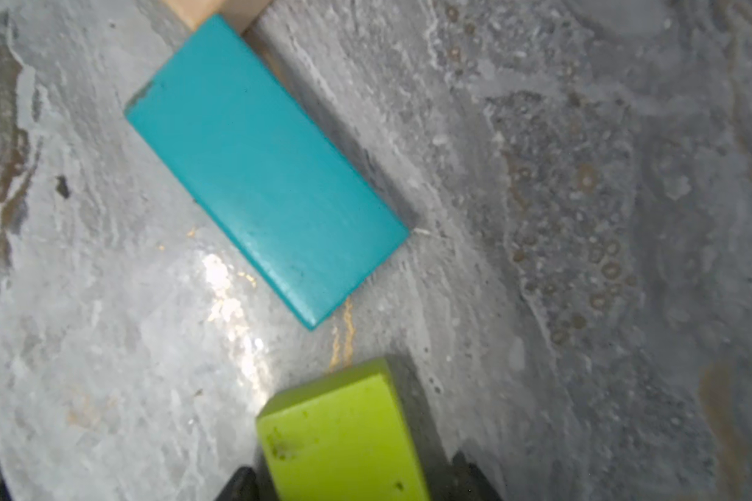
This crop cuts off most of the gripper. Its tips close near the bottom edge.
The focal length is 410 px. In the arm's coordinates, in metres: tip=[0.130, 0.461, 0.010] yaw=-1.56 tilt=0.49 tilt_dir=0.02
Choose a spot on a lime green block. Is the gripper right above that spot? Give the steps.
Lime green block: pixel (330, 427)
Going straight down, the gripper lands at: (362, 490)
Offset right in the picture ≈ -0.006 m
Offset up in the picture ≈ 0.020 m
Picture right, in the arm's axes = (cos(yaw), sin(yaw)) = (cos(-1.56), sin(-1.56)) = (0.011, -1.000)
Picture up, in the arm's axes = (-sin(yaw), cos(yaw)) = (1.000, 0.011)
Move = offset right * picture right + offset up * picture up = -0.006 * (0.011, -1.000) + 0.020 * (1.000, 0.011) = (0.020, 0.006) m
New position = tip + move = (0.130, 0.461) + (0.020, 0.006) = (0.150, 0.467) m
Length of the move = sqrt(0.020^2 + 0.006^2) = 0.021 m
Lined up (within 0.02 m)? 0.021 >= 0.02, so no
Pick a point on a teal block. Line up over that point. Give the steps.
Teal block: pixel (237, 140)
Going straight down, the gripper lands at: (362, 490)
Offset right in the picture ≈ -0.026 m
Offset up in the picture ≈ 0.073 m
Picture right, in the arm's axes = (cos(yaw), sin(yaw)) = (cos(-1.56), sin(-1.56)) = (0.011, -1.000)
Picture up, in the arm's axes = (-sin(yaw), cos(yaw)) = (1.000, 0.011)
Move = offset right * picture right + offset up * picture up = -0.026 * (0.011, -1.000) + 0.073 * (1.000, 0.011) = (0.073, 0.027) m
New position = tip + move = (0.130, 0.461) + (0.073, 0.027) = (0.203, 0.488) m
Length of the move = sqrt(0.073^2 + 0.027^2) = 0.078 m
Lined up before the move (within 0.02 m)? 0.078 >= 0.02, so no
